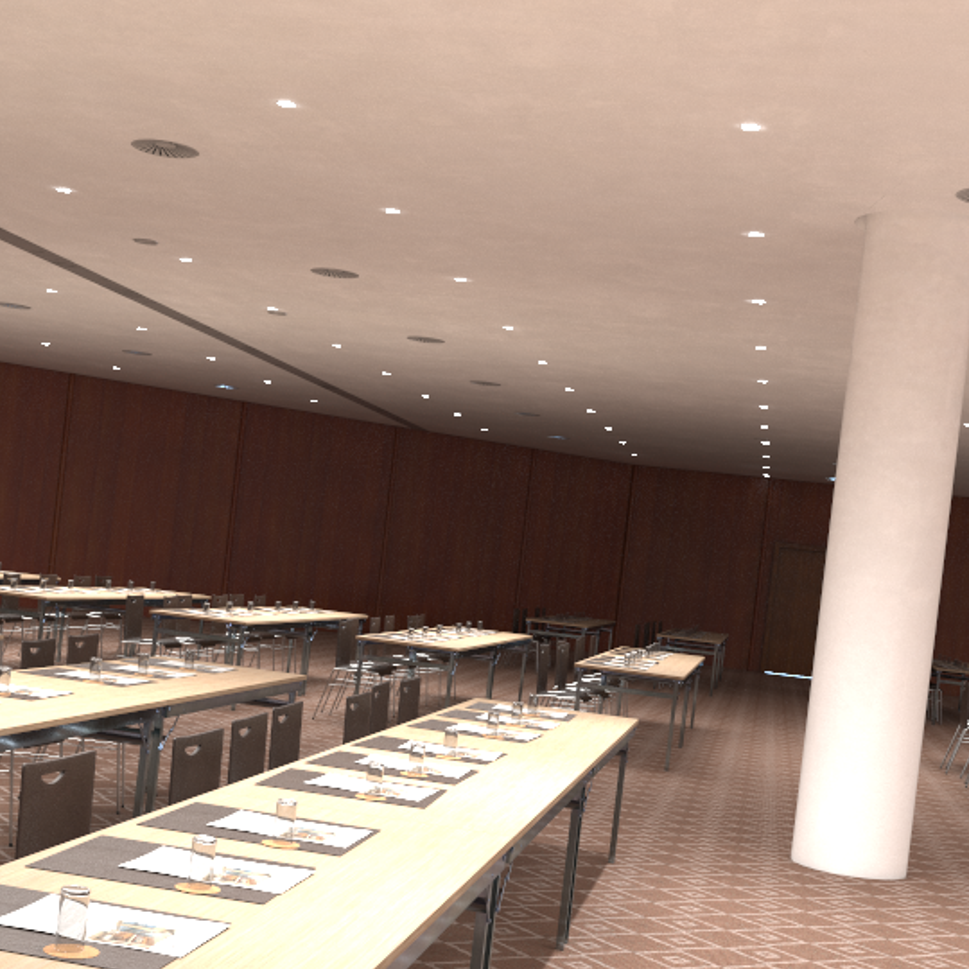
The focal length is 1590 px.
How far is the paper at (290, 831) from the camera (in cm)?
442.8
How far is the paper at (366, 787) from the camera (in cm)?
537.4
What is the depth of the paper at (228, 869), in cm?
378.8
